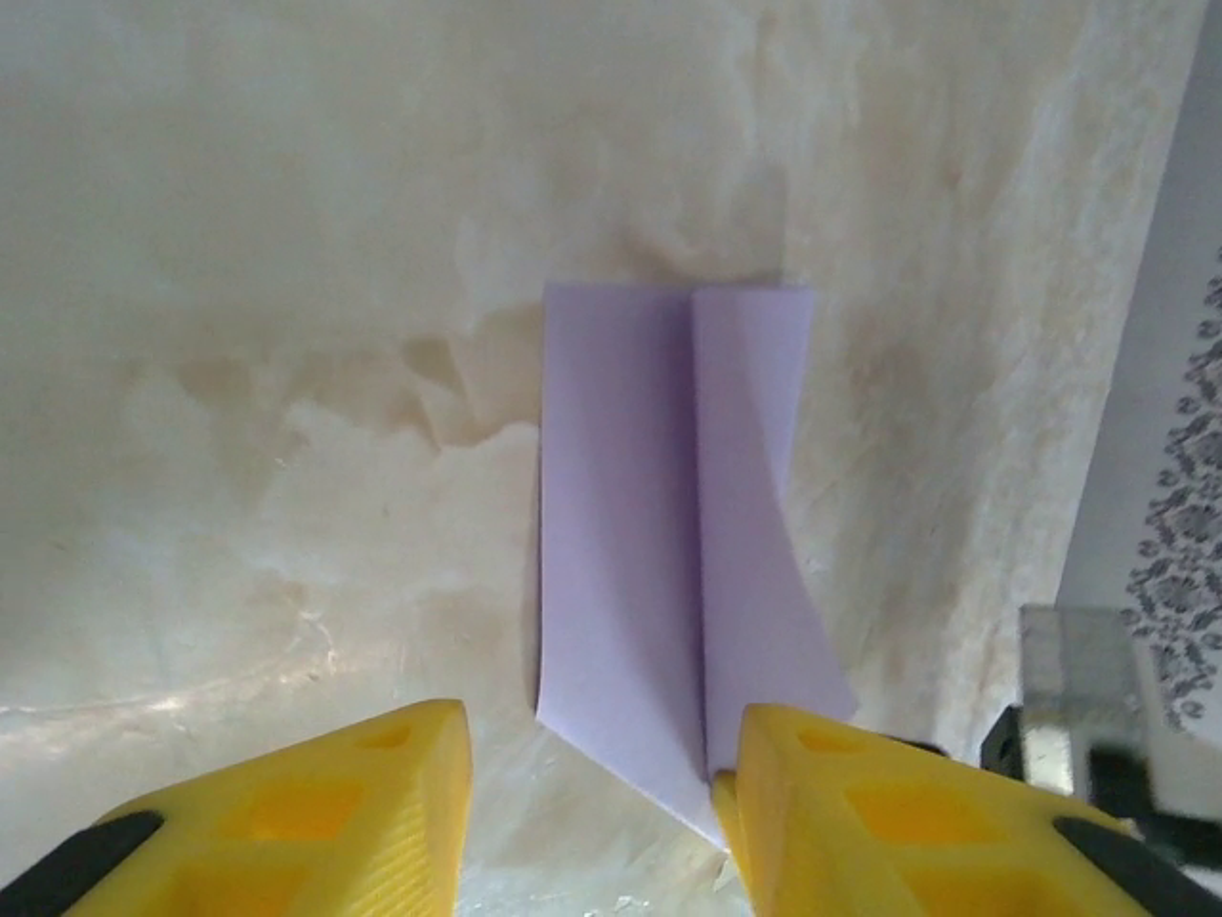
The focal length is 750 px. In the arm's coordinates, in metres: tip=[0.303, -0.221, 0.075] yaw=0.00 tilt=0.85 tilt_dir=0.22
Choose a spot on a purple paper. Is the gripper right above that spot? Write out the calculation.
Purple paper: at (669, 554)
Where the gripper would land: (352, 593)
Gap right in the picture ≈ 0.089 m
Gap up in the picture ≈ -0.020 m, after correcting for the viewing angle (in raw pixels, the point is above the landing spot)
Picture right, in the arm's axes = (cos(yaw), sin(yaw)) = (cos(0.00), sin(0.00)) = (1.000, 0.000)
Picture up, in the arm's axes = (-sin(yaw), cos(yaw)) = (0.000, 1.000)
Move = gap right * picture right + gap up * picture up = 0.089 * (1.000, 0.000) + (-0.020) * (0.000, 1.000) = (0.089, -0.020) m
New position = tip + move = (0.303, -0.221) + (0.089, -0.020) = (0.392, -0.241) m
Length of the move = sqrt(0.089^2 + (-0.020)^2) = 0.091 m
Lined up (within 0.02 m)? 0.091 >= 0.02, so no
